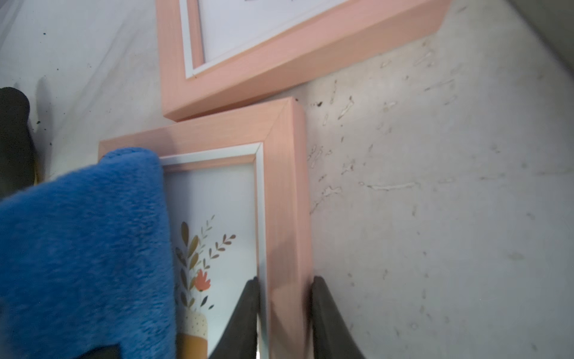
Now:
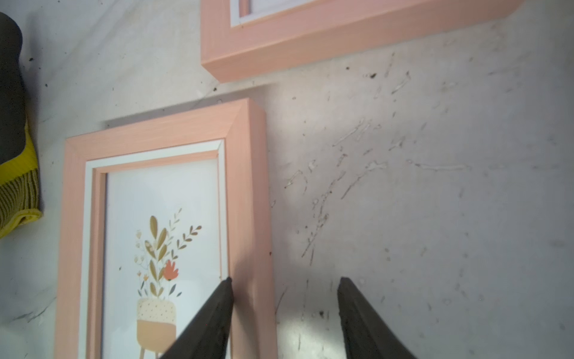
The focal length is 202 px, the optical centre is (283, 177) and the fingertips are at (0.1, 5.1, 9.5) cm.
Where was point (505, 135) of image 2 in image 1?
[449, 149]
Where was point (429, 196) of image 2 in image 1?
[384, 217]
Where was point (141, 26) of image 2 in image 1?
[122, 82]
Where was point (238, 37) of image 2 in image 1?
[192, 87]
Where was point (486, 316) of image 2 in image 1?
[455, 340]
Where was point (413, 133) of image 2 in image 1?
[362, 155]
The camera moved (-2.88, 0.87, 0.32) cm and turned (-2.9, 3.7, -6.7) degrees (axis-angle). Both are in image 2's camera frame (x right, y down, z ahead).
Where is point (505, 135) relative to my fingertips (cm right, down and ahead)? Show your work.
In image 1: (449, 149)
Lens distortion: small
Without the rotation = (449, 149) rotated by (2.9, -3.7, 6.7) degrees = (432, 158)
Disparity in x = 432 − 505 = -73 px
Pixels from centre = 432 − 283 = 149 px
Depth = (focal length × move right − pixels from centre × move ahead) ÷ disparity = (202 × (-2.88) − 149 × 0.32) ÷ (-73) = (-581.76 − 47.68) ÷ (-73) = -629.44 ÷ (-73) = 8.6 cm
Right of the camera ≈ 9.5 cm
Down from the camera ≈ -1.6 cm
From the fingertips = (right, down, depth) − fingertips = (9.5, -1.6, 8.6) − (0.1, 5.1, 9.5) = (9.4, -6.7, -0.9) cm
Is that point where the fingertips would close? no
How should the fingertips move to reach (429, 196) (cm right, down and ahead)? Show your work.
In image 1: (384, 217)
Lens distortion: small
Without the rotation = (384, 217) rotated by (2.9, -3.7, 6.7) degrees = (363, 216)
Disparity in x = 363 − 429 = -66 px
Pixels from centre = 363 − 283 = 80 px
Depth = (focal length × move right − pixels from centre × move ahead) ÷ disparity = (202 × (-2.88) − 80 × 0.32) ÷ (-66) = (-581.76 − 25.6) ÷ (-66) = -607.36 ÷ (-66) = 9.2 cm
Right of the camera = (x − centre x) × depth ÷ focal length = (429 − 283) × 9.2 ÷ 202 = 6.6 cm
Down from the camera = (y − centre y) × depth ÷ focal length = (196 − 177) × 9.2 ÷ 202 = 0.9 cm
From the fingertips = (right, down, depth) − fingertips = (6.6, 0.9, 9.2) − (0.1, 5.1, 9.5) = (6.5, -4.2, -0.3) cm
Is that point where the fingertips would close? no
